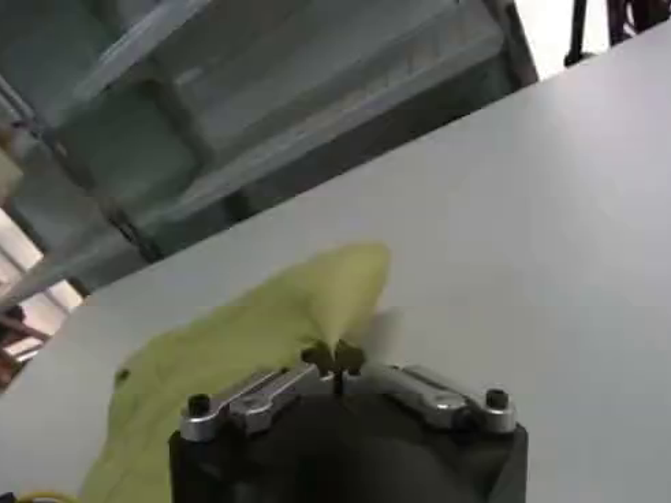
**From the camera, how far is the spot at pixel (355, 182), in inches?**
Roughly 19.6 inches from the viewpoint.

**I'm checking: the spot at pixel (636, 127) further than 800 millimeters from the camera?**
No.

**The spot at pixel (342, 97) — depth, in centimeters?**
Roughly 109.4 centimeters from the viewpoint.

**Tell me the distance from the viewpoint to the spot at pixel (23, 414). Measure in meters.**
I'd estimate 0.508 meters.

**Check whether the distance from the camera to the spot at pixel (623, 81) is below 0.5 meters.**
Yes.

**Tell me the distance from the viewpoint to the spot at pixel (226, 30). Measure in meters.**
Close to 1.263 meters.

